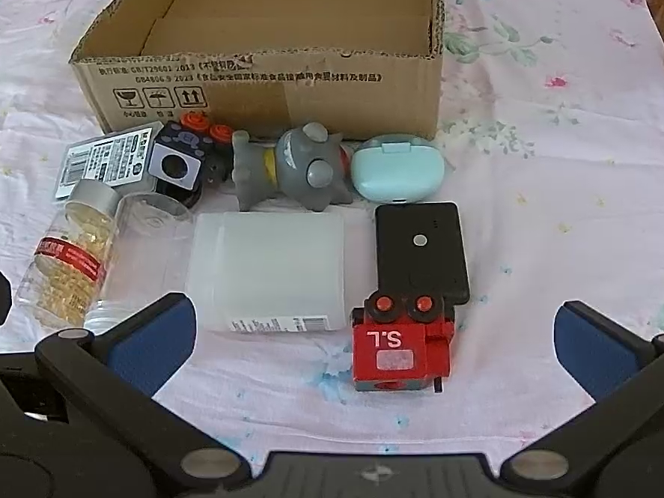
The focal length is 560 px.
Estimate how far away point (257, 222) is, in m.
0.298
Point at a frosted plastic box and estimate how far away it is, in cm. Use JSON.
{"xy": [270, 270], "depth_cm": 28.1}
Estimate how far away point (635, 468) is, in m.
0.052
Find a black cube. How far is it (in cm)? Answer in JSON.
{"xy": [179, 169], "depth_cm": 33.5}
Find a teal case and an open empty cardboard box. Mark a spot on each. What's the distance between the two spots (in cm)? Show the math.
Teal case: at (397, 171), depth ≈ 34.5 cm
Open empty cardboard box: at (276, 94), depth ≈ 35.2 cm
Difference in the image plane ≈ 9.1 cm
Depth difference = 35.2 - 34.5 = 0.7 cm
Distance = sqrt(difference in the image plane^2 + depth difference^2) = sqrt(9.1^2 + 0.7^2) = 9.1 cm
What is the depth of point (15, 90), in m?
0.429
